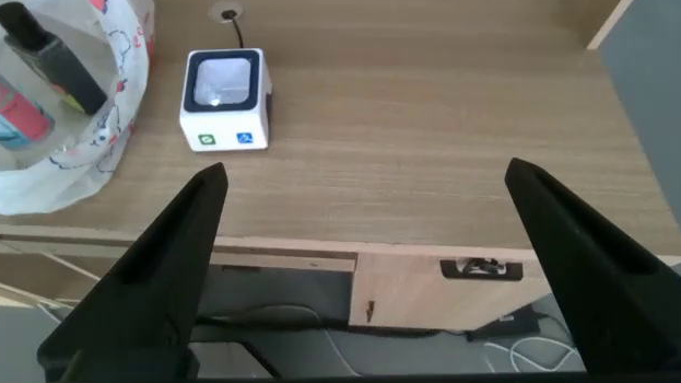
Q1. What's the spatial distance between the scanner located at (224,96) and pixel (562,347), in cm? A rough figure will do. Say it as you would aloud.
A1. One hundred fifteen centimetres.

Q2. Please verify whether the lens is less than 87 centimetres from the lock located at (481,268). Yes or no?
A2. Yes.

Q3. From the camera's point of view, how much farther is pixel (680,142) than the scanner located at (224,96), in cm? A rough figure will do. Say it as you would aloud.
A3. Ninety-nine centimetres.

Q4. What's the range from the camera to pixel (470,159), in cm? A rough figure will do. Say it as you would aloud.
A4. Forty-five centimetres.

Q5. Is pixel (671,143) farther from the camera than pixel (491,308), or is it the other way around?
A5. Pixel (671,143).

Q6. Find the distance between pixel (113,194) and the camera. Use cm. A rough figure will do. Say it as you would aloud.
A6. Forty centimetres.

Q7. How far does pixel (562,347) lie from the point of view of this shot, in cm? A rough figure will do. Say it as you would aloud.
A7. One hundred four centimetres.

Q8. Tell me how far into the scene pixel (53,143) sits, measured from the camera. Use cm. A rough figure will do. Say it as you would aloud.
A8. Forty-two centimetres.

